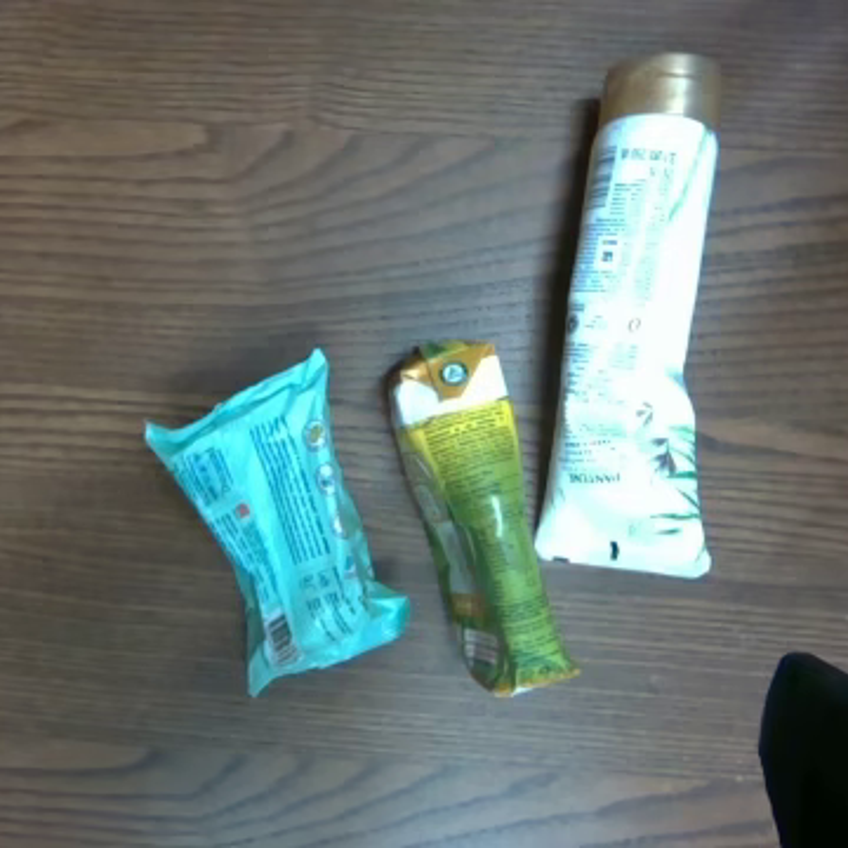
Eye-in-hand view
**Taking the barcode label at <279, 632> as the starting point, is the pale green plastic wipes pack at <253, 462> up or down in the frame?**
up

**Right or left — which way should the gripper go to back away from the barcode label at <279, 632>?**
right

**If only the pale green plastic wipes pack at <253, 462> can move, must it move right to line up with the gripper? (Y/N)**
Y

